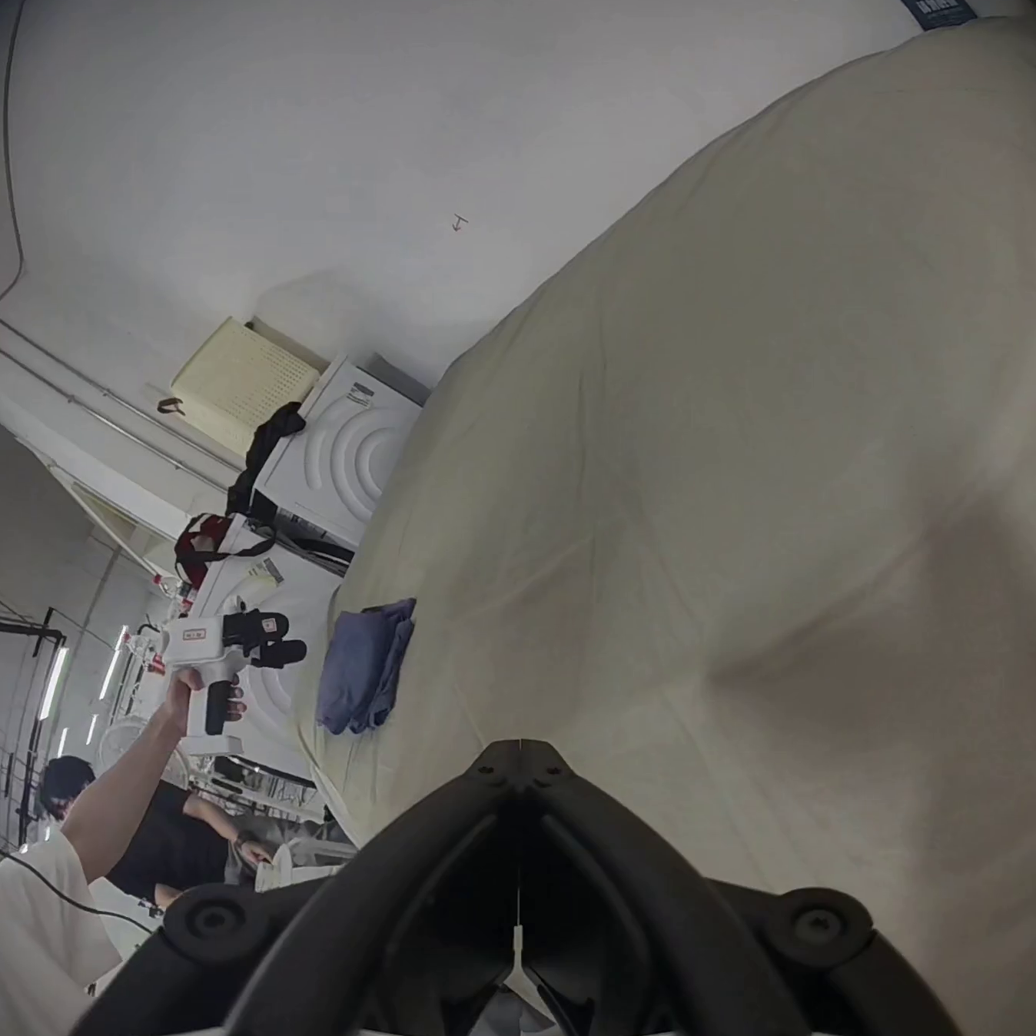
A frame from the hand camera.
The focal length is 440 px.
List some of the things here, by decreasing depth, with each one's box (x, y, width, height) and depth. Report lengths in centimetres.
1. beige box: [171, 318, 148, 137]; 121.0 cm
2. white washing machine: [255, 359, 166, 191]; 117.7 cm
3. black cloth: [226, 402, 79, 118]; 111.8 cm
4. white washing machine: [189, 516, 153, 264]; 103.6 cm
5. red and black bag: [174, 513, 101, 77]; 92.3 cm
6. folded blue cloth: [317, 599, 98, 136]; 47.8 cm

